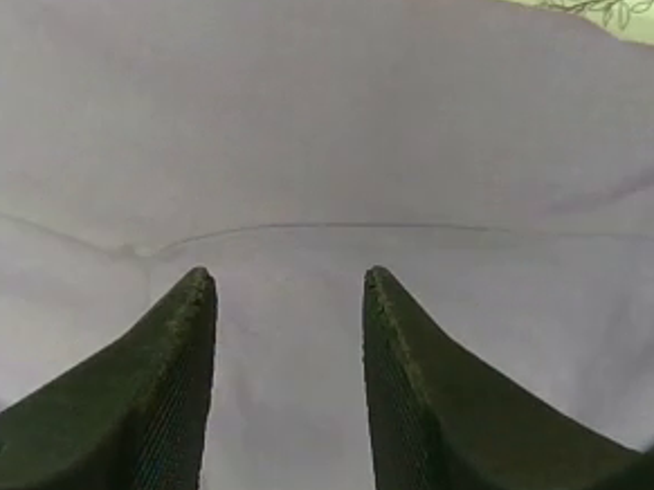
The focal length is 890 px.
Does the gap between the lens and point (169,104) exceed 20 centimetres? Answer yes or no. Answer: Yes.
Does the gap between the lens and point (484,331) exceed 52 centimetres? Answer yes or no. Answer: No.
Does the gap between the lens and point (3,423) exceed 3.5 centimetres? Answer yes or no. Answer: Yes.
